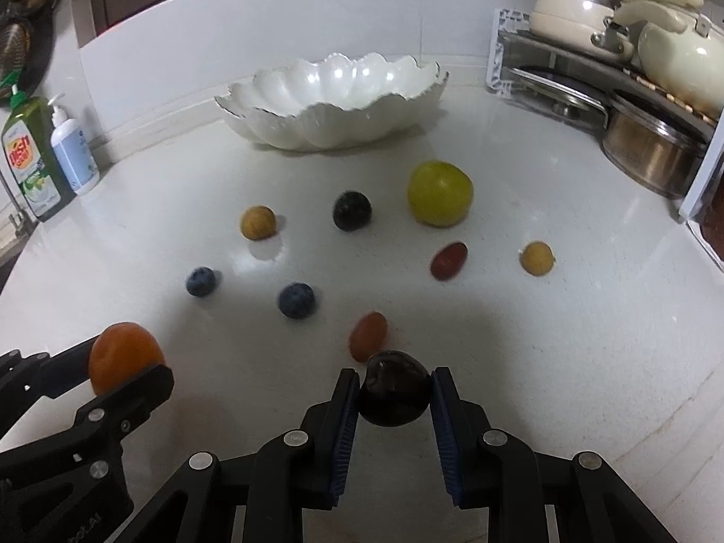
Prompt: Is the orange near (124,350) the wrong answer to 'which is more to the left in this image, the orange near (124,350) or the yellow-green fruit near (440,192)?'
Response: no

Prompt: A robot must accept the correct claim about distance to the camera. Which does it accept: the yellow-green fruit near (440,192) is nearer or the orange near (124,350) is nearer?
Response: the orange is nearer

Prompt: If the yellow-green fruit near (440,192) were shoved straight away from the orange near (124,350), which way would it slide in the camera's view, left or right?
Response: right

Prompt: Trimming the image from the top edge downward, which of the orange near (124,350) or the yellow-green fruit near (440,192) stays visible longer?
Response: the orange

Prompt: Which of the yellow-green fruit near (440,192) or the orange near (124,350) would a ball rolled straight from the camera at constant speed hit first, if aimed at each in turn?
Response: the orange

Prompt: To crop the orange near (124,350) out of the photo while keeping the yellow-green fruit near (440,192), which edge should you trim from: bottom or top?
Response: bottom

